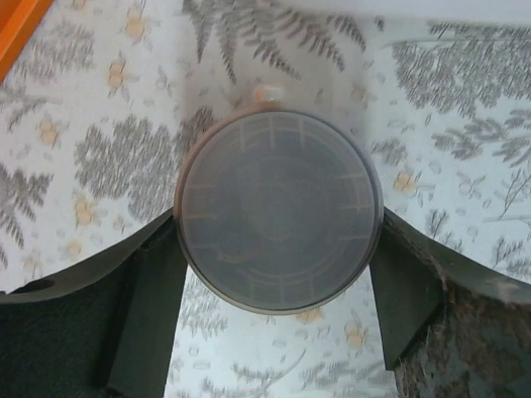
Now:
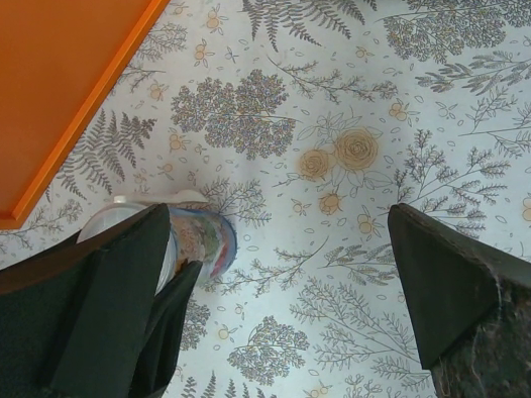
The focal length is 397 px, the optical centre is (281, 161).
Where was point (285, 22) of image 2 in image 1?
[247, 38]
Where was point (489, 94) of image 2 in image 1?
[526, 166]
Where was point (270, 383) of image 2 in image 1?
out of view
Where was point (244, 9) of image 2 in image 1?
[185, 11]
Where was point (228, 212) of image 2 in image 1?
hidden
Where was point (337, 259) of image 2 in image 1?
[316, 380]
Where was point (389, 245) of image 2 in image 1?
[384, 363]
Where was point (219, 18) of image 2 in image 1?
[145, 22]
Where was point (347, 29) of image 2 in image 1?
[340, 56]
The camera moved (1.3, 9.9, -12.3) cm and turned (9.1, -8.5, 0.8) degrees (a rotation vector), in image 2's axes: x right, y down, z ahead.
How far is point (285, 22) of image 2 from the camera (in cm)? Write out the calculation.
Same point in image 1: (247, 38)
Lens distortion: small
With the camera's turn undone = (247, 38) rotated by (-9.1, 8.5, -0.8) degrees = (305, 105)
Parallax in y = 105 − 22 = 83 px
Pixels from centre = 105 − 161 = -56 px
Depth = (focal length × move down − pixels from centre × move ahead) / parallax = (397 × 9.9 − (-56) × (-12.3)) / 83 = (3930.3 − 688.8) / 83 = 3241.5 / 83 = 39.1 cm
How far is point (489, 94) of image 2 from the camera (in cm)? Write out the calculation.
Same point in image 1: (526, 166)
Lens distortion: small
With the camera's turn undone = (526, 166) rotated by (-9.1, 8.5, -0.8) degrees = (622, 230)
Parallax in y = 230 − 94 = 136 px
Pixels from centre = 230 − 161 = 69 px
Depth = (focal length × move down − pixels from centre × move ahead) / parallax = (397 × 9.9 − 69 × (-12.3)) / 136 = (3930.3 − (-848.7)) / 136 = 4779 / 136 = 35.1 cm
